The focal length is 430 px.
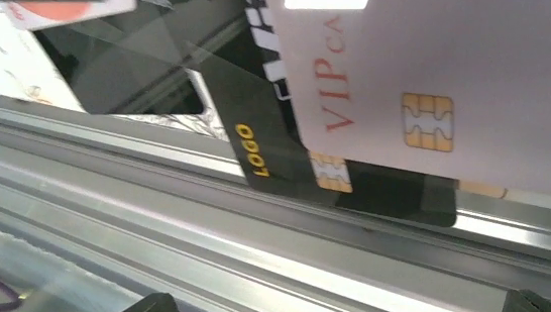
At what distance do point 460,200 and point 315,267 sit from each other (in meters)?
0.053

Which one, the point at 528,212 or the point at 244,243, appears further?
the point at 244,243

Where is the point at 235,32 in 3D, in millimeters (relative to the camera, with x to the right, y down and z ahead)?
(-7, -24, 85)

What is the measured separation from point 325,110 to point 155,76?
4.6cm

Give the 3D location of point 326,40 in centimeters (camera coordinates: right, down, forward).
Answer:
(0.9, -2.0, 7.4)

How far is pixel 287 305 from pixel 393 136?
0.088m

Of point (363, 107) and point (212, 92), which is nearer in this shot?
point (363, 107)

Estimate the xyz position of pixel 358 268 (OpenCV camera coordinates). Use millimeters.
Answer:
(22, 30, 113)

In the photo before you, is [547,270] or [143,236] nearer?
[547,270]

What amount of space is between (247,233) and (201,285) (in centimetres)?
5.5

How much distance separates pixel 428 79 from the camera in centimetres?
6.7

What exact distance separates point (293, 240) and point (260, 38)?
6.3 centimetres

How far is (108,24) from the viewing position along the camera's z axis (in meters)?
0.106

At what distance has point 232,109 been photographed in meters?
0.100

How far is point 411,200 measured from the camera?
86mm

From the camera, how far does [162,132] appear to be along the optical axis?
4.94 inches

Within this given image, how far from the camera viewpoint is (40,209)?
22.2 centimetres

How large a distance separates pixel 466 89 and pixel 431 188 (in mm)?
23

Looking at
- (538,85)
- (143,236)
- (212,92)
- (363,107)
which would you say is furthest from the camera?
(143,236)

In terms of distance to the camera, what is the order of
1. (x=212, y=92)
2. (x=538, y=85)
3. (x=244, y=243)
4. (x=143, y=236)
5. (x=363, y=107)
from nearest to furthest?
(x=538, y=85) < (x=363, y=107) < (x=212, y=92) < (x=244, y=243) < (x=143, y=236)

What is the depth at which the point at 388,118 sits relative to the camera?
77 mm

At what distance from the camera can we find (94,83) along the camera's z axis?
126mm

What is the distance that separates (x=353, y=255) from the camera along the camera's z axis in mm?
113
